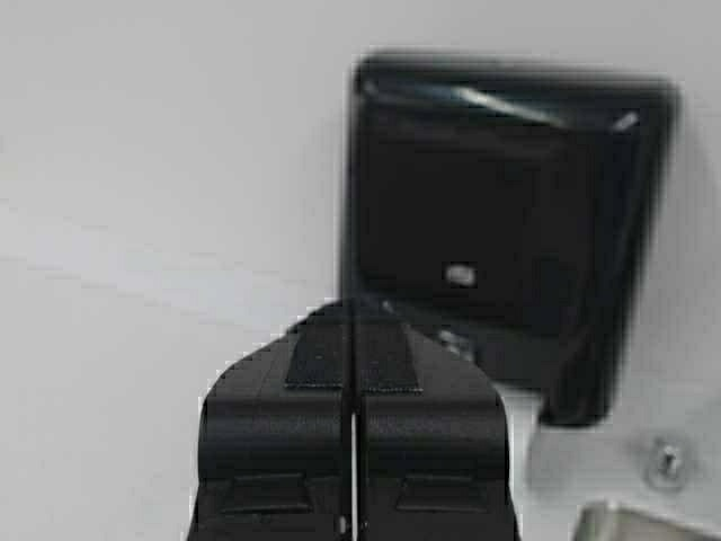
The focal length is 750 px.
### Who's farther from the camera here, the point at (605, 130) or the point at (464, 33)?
The point at (464, 33).

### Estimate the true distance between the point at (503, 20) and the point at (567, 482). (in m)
0.492 meters.

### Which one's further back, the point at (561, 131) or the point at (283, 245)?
The point at (283, 245).

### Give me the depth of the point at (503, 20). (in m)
0.777 meters.

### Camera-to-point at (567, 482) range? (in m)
0.802 meters.

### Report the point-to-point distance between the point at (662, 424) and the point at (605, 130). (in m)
0.385 meters.

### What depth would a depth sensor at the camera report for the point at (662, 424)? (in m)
0.845 meters.

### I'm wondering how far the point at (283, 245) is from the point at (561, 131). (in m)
0.464 meters.

